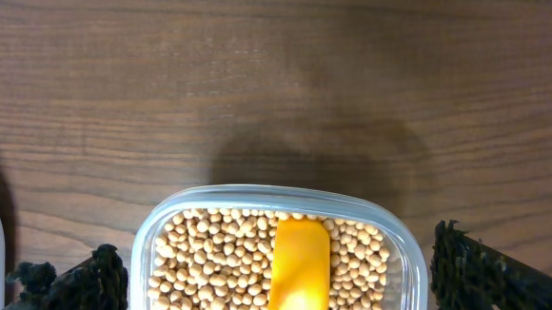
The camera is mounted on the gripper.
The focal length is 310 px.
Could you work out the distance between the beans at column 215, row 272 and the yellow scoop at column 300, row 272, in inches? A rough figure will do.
2
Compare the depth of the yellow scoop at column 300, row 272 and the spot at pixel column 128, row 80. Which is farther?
spot at pixel column 128, row 80
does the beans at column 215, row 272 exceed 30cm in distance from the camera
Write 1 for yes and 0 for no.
0
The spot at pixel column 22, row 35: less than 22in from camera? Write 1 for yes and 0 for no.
1
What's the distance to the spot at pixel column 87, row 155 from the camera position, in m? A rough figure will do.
0.24
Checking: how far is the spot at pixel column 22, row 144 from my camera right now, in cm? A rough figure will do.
25
